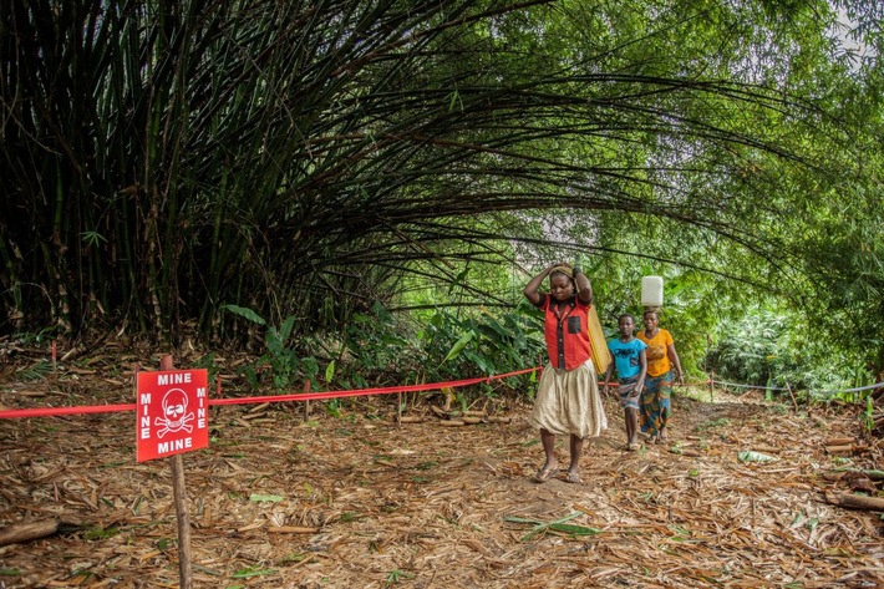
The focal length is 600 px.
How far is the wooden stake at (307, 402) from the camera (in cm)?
367.7
